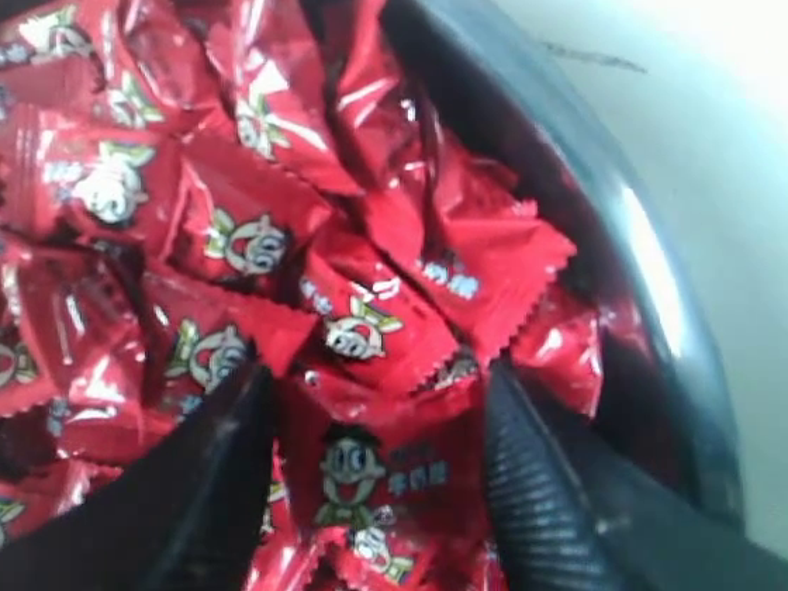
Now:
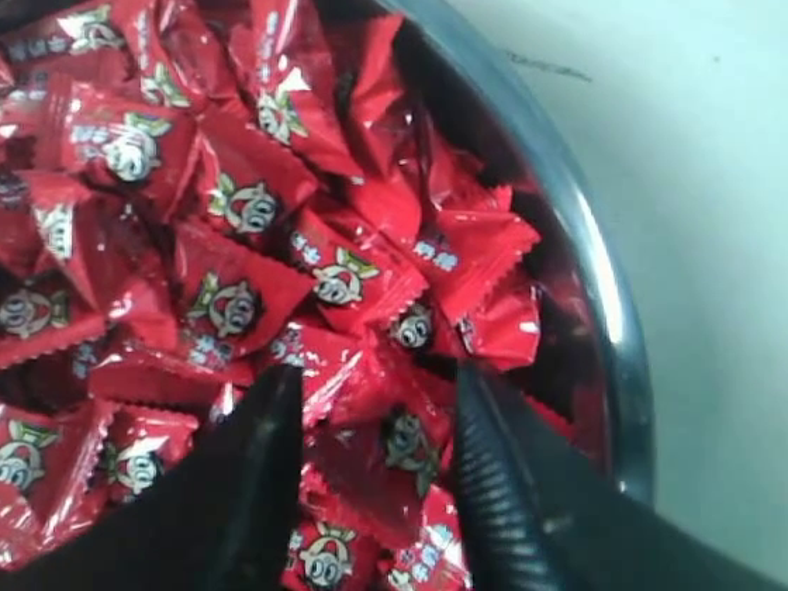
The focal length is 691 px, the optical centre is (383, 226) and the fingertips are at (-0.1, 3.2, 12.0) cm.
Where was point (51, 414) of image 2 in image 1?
[17, 481]
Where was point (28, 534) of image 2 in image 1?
out of view
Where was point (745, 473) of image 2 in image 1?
out of view
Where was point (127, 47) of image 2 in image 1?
[95, 53]
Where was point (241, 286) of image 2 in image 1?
[228, 332]
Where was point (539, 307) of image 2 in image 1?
[601, 346]
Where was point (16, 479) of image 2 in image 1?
out of view
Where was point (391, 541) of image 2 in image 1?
out of view
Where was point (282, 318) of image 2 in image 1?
[282, 367]
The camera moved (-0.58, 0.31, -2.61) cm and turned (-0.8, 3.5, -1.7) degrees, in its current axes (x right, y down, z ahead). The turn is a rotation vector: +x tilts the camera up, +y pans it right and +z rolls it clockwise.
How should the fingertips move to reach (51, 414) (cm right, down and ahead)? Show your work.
Match in image 1: (17, 481)
Lens distortion: small
Corrected for the turn = (17, 481) rotated by (0.8, -3.5, 1.7) degrees = (-45, 467)
Disparity in x = -45 - 51 = -96 px
Pixels from centre = -45 - 383 = -428 px
Depth = (focal length × move right - pixels from centre × move ahead) / disparity = (691 × (-0.58) - (-428) × (-2.61)) / (-96) = (-400.78 - 1117.08) / (-96) = -1517.86 / (-96) = 15.8 cm
Right of the camera = (x - centre x) × depth / focal length = (51 - 383) × 15.8 / 691 = -7.6 cm
Down from the camera = (y - centre y) × depth / focal length = (414 - 226) × 15.8 / 691 = 4.3 cm
Offset = (right, down, depth) - fingertips = (-7.6, 4.3, 15.8) - (-0.1, 3.2, 12.0) = (-7.5, 1.1, 3.8) cm
Between the fingers? no
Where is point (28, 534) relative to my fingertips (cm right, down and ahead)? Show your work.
Match in image 1: out of view, so can't triangulate
Estimated depth ≈ 16.5 cm
Right of the camera ≈ -8.4 cm
Down from the camera ≈ 7.2 cm
Offset = (right, down, depth) - fingertips = (-8.4, 7.2, 16.5) - (-0.1, 3.2, 12.0) = (-8.3, 4.0, 4.5) cm
Between the fingers? no
